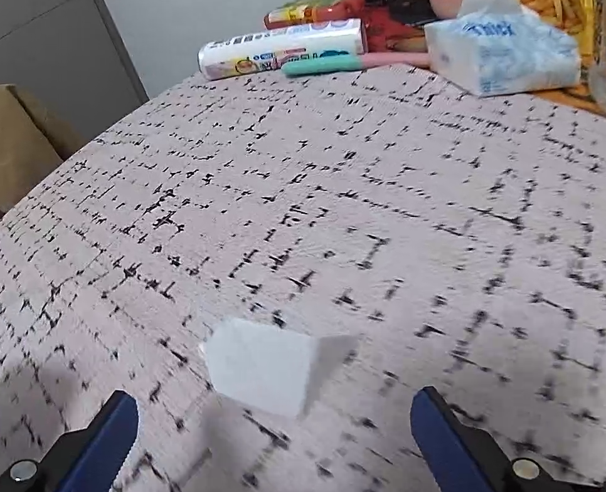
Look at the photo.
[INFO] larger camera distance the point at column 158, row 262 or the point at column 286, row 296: The point at column 158, row 262.
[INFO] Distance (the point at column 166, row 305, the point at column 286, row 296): 2.6 inches.
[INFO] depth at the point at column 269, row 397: 5.6 inches.
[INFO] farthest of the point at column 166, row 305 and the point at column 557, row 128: The point at column 557, row 128.
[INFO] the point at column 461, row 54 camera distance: 11.2 inches.
